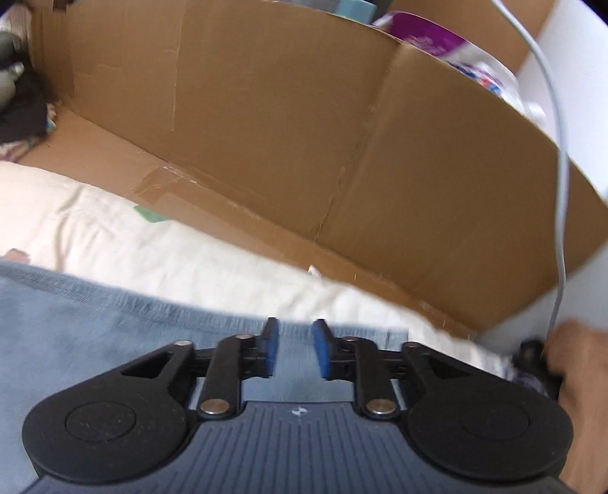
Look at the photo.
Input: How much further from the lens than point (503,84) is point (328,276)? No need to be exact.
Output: roughly 12 centimeters
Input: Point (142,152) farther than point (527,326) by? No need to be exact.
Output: roughly 8 centimeters
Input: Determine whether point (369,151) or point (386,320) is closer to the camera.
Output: point (369,151)
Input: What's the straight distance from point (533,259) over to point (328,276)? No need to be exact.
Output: roughly 20 centimeters
